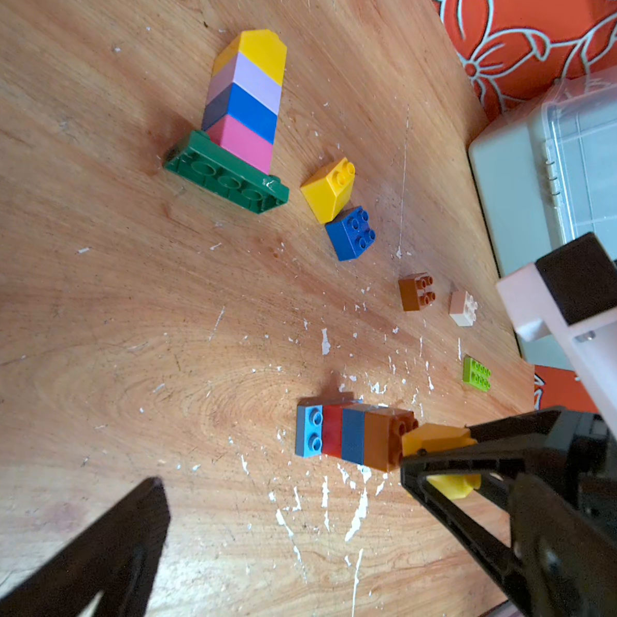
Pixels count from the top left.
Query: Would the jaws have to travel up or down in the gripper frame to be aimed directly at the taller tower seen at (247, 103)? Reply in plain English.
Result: For pointing at the taller tower seen at (247, 103), the required vertical shift in the gripper's own frame is up.
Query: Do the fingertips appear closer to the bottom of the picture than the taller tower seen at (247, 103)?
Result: Yes.
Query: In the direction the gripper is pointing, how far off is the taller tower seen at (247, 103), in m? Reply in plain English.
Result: The fingertips would draw even with the taller tower seen at (247, 103) after a forward move of 0.162 m.
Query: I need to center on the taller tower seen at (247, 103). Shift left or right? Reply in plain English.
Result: To center on the taller tower seen at (247, 103), the arm must translate left.
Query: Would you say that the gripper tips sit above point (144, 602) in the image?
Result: Yes.
